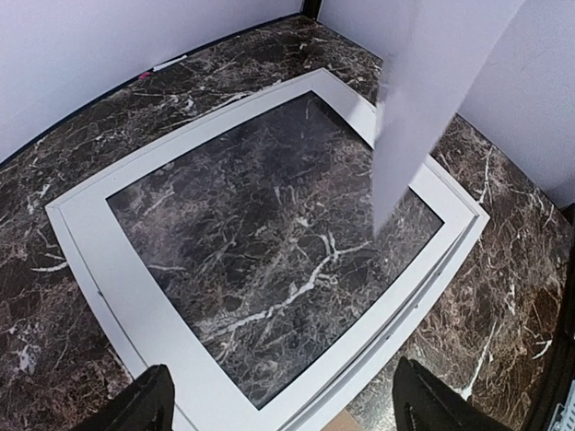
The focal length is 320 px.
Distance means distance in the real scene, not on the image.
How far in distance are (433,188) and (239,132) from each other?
26.4 centimetres

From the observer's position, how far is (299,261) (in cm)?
31.3

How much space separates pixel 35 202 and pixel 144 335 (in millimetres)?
209

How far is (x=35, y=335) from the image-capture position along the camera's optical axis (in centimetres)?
22.0

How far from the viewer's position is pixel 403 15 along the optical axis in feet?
1.715

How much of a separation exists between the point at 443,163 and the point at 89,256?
18.45 inches

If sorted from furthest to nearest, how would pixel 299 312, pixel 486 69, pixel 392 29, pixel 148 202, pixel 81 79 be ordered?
pixel 392 29 > pixel 486 69 > pixel 81 79 > pixel 148 202 > pixel 299 312

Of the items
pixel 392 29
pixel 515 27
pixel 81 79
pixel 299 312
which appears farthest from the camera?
pixel 392 29

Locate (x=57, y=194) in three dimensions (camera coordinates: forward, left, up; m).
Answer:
(0.296, 0.263, 0.024)

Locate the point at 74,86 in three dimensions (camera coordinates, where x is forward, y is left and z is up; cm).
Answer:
(34.7, 29.8, 18.2)

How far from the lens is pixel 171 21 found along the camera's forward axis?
407 mm

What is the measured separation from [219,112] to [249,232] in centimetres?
17.5

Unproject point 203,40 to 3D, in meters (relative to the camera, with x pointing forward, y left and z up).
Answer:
(0.486, 0.147, 0.308)

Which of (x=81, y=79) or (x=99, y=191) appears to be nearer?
(x=99, y=191)

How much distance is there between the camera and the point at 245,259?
303mm

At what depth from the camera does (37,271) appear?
0.250 meters

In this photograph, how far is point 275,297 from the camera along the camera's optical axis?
29.1 cm

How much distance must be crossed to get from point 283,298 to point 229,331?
0.194ft

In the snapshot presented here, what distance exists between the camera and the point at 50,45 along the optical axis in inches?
10.96

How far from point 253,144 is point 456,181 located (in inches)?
11.44

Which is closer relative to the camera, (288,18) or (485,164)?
(485,164)

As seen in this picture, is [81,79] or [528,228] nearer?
[81,79]

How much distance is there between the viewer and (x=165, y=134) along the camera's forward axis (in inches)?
14.22
